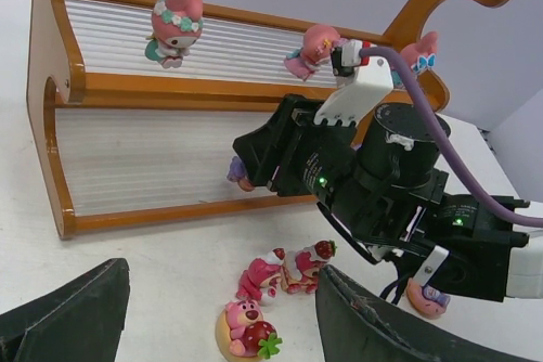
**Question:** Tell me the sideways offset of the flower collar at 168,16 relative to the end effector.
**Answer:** Left 51 millimetres.

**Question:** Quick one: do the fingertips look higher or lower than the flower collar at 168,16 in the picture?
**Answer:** Lower.

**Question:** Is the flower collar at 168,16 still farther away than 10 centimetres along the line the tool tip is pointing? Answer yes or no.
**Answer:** Yes.

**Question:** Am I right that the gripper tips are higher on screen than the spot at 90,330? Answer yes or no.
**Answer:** Yes.

